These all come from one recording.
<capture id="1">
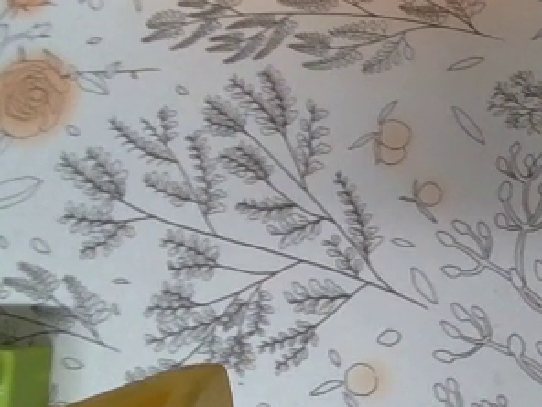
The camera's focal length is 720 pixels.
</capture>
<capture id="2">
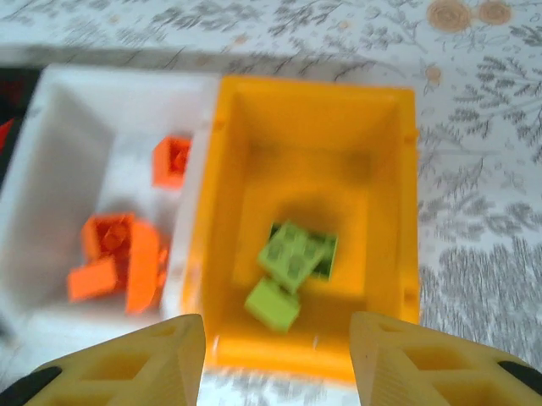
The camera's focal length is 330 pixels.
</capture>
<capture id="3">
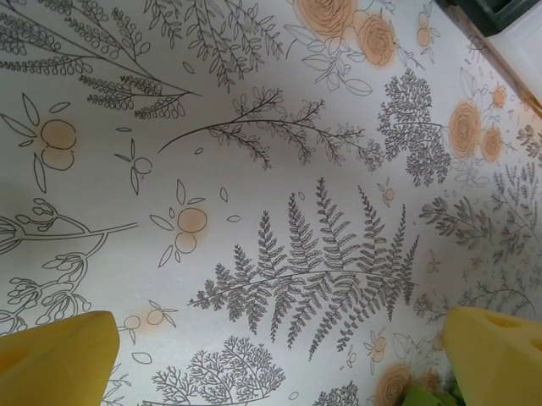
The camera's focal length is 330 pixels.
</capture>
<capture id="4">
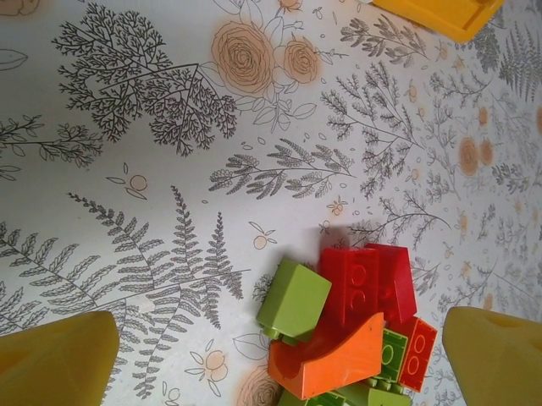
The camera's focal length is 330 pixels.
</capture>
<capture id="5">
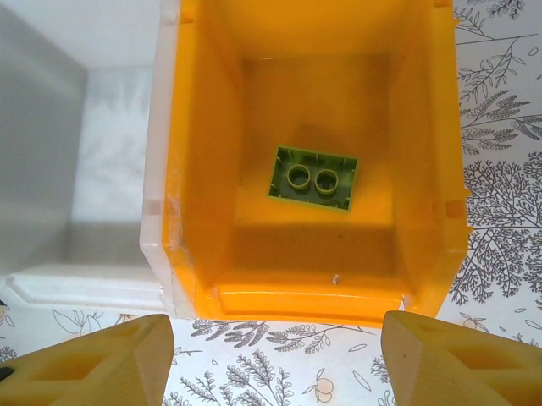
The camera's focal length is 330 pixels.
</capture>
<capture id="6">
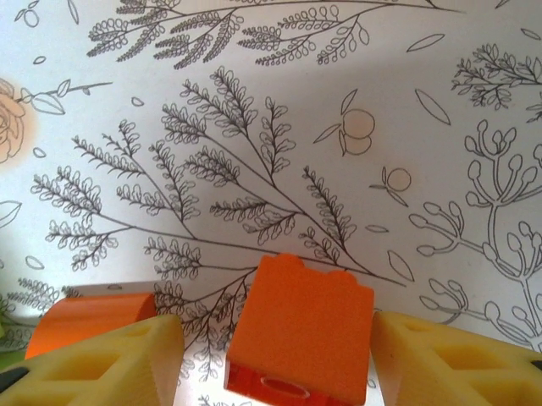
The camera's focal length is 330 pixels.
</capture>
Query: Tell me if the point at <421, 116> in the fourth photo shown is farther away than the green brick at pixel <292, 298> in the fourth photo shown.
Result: Yes.
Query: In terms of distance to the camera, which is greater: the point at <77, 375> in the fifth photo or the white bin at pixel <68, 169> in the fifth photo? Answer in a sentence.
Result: Of the point at <77, 375> in the fifth photo and the white bin at pixel <68, 169> in the fifth photo, the more distant from the viewpoint is the white bin at pixel <68, 169> in the fifth photo.
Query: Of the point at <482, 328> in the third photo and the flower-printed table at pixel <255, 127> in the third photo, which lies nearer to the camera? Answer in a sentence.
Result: Between the point at <482, 328> in the third photo and the flower-printed table at pixel <255, 127> in the third photo, the lens is nearest to the point at <482, 328> in the third photo.
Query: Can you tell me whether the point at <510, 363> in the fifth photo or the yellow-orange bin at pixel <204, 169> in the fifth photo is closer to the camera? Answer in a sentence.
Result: Looking at the point at <510, 363> in the fifth photo and the yellow-orange bin at pixel <204, 169> in the fifth photo, what sits nearer the lens is the point at <510, 363> in the fifth photo.
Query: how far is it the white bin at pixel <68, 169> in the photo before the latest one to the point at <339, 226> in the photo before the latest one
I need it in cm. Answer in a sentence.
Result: The white bin at pixel <68, 169> in the photo before the latest one and the point at <339, 226> in the photo before the latest one sit about 19.6 cm from each other.
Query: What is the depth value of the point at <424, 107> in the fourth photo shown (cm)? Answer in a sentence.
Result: From the lens, the point at <424, 107> in the fourth photo shown is about 28.4 cm away.
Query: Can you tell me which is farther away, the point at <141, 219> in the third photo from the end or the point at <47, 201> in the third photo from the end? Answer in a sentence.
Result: Of the point at <141, 219> in the third photo from the end and the point at <47, 201> in the third photo from the end, the one sitting further away is the point at <141, 219> in the third photo from the end.
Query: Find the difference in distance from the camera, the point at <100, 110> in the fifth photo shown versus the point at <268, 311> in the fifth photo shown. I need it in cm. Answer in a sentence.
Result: Subtracting the depth of the point at <268, 311> in the fifth photo shown from that of the point at <100, 110> in the fifth photo shown gives 7.4 cm.
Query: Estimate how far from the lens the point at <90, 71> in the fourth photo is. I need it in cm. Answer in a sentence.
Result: From the lens, the point at <90, 71> in the fourth photo is about 14.0 cm away.
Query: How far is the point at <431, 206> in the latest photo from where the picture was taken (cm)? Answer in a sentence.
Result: The camera is separated from the point at <431, 206> in the latest photo by 9.7 cm.
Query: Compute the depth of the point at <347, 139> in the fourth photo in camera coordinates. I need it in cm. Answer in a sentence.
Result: The distance from the camera to the point at <347, 139> in the fourth photo is 23.0 cm.
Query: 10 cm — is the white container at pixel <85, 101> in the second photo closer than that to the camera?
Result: No.
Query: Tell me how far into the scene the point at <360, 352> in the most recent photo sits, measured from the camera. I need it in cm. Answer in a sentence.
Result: The point at <360, 352> in the most recent photo sits 8.1 cm from the camera.
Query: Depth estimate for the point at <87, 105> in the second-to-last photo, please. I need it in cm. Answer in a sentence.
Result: Along the camera's viewing axis, the point at <87, 105> in the second-to-last photo is 24.3 cm out.
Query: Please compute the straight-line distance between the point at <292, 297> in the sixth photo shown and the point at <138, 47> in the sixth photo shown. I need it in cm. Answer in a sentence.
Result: The point at <292, 297> in the sixth photo shown and the point at <138, 47> in the sixth photo shown sit about 8.9 cm from each other.
